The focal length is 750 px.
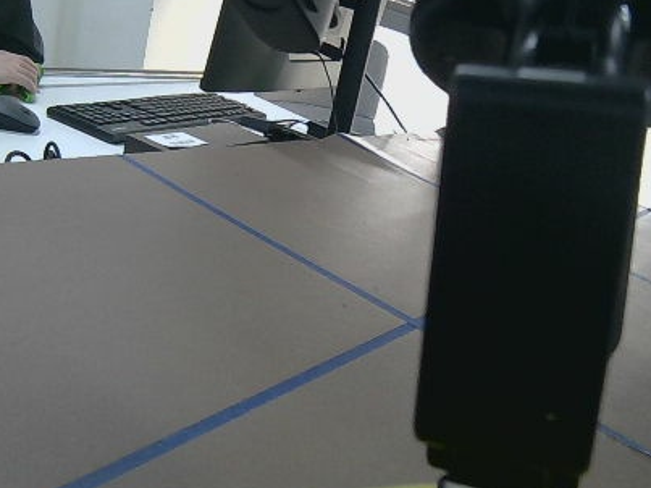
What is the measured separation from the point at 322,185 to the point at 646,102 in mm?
816

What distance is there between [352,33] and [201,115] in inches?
13.13

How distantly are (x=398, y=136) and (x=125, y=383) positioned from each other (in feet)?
2.870

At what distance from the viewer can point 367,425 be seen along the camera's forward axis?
0.483 meters

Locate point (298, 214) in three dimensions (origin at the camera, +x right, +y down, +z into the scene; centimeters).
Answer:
(-2.9, -3.2, 80.7)

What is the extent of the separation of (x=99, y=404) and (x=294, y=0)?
31.7cm

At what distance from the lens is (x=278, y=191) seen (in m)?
0.857

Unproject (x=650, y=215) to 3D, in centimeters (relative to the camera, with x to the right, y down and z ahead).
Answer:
(53.1, -4.6, 119.9)

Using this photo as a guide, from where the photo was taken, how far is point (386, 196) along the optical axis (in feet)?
3.081

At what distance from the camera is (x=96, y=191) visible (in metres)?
0.728

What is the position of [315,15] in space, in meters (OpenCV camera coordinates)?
(-0.003, -0.062, 0.206)

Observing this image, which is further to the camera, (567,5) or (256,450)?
(256,450)

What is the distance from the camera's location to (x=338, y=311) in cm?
62.2

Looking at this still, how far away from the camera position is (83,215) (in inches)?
26.44

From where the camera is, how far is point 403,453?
46.4 cm

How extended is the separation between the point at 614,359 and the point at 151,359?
0.416 metres

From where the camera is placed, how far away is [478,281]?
114mm

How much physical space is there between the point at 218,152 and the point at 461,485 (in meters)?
0.837

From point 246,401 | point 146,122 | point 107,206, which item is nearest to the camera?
point 246,401

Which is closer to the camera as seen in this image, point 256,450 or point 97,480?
point 97,480

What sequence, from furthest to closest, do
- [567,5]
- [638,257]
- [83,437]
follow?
[638,257] > [83,437] > [567,5]

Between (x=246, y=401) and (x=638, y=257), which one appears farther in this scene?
(x=638, y=257)

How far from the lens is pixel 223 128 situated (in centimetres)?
117.2
